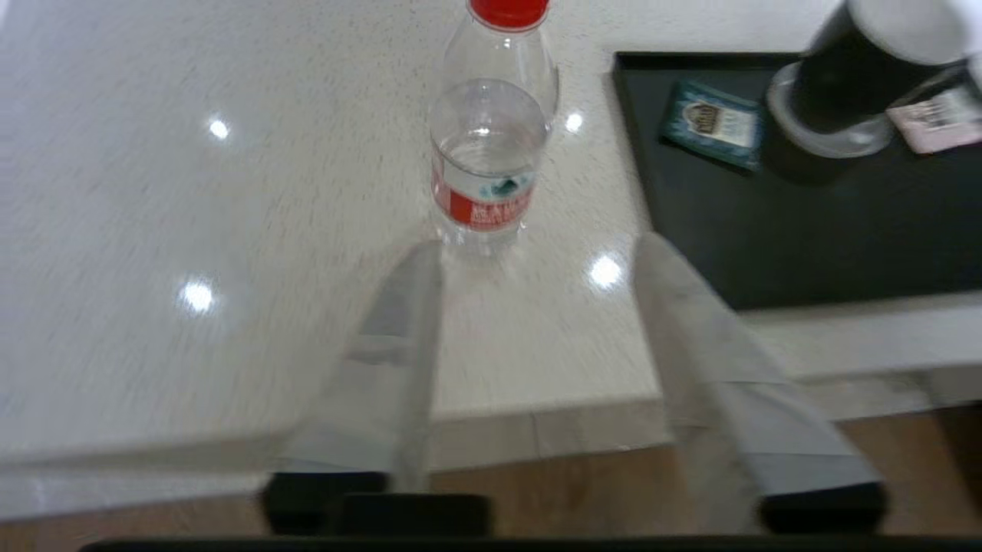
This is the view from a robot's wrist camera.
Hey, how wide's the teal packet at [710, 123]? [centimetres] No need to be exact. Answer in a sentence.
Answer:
The breadth of the teal packet at [710, 123] is about 9 centimetres.
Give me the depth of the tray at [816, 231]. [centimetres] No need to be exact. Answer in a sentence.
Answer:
Along the camera's viewing axis, the tray at [816, 231] is 43 centimetres out.
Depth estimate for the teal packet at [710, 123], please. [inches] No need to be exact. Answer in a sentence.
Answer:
The range from the camera to the teal packet at [710, 123] is 18 inches.
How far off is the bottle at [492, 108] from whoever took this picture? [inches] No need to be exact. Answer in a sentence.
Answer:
The camera sees the bottle at [492, 108] at a depth of 10 inches.
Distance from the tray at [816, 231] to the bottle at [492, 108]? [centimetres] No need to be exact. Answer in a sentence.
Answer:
The segment joining the bottle at [492, 108] and the tray at [816, 231] has a length of 33 centimetres.
